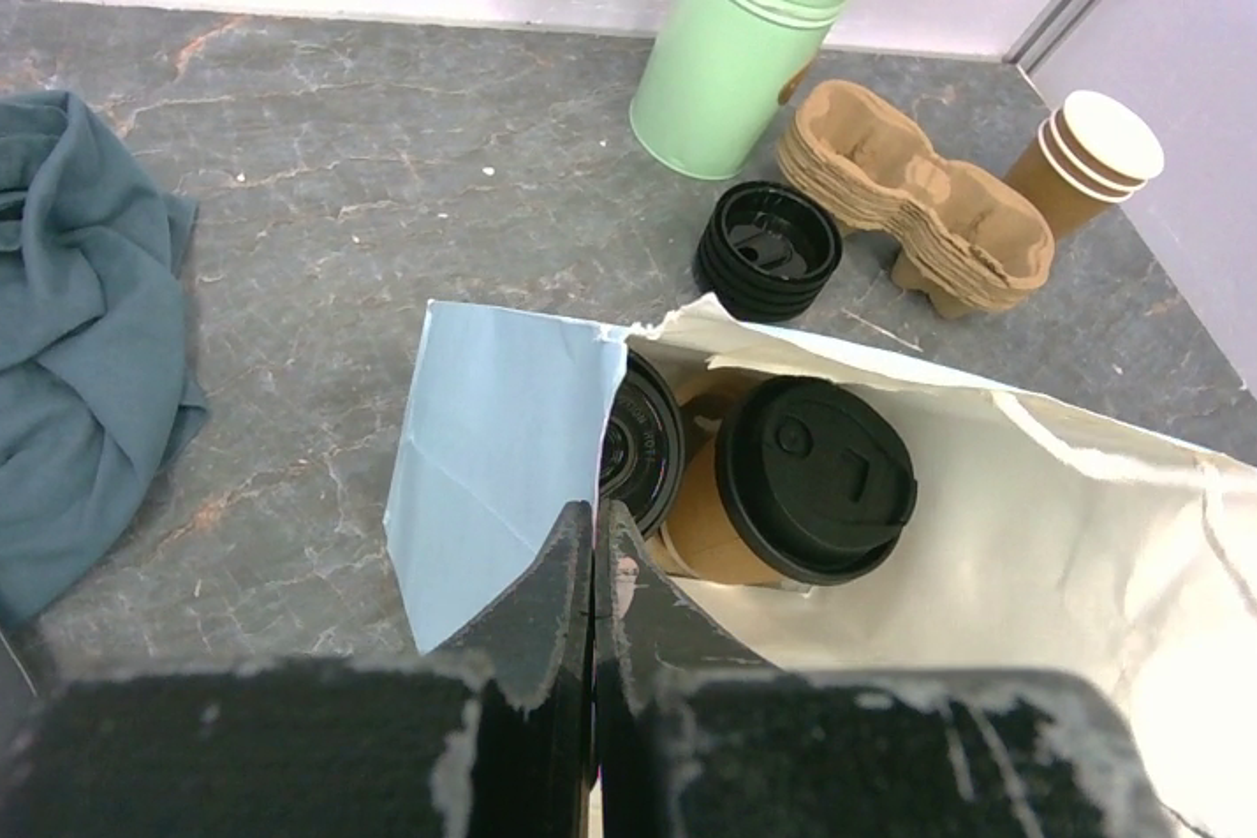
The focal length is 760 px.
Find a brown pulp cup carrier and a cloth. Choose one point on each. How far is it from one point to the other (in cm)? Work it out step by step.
Brown pulp cup carrier: at (870, 148), depth: about 58.8 cm
Cloth: at (20, 377), depth: about 33.8 cm
Offset across the image: about 50.7 cm
Depth offset = 58.8 - 33.8 = 25.0 cm
Distance = sqrt(offset across the image^2 + depth offset^2) = sqrt(50.7^2 + 25.0^2) = 56.5 cm
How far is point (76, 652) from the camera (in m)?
0.329
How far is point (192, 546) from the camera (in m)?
0.362
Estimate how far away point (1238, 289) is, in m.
0.701
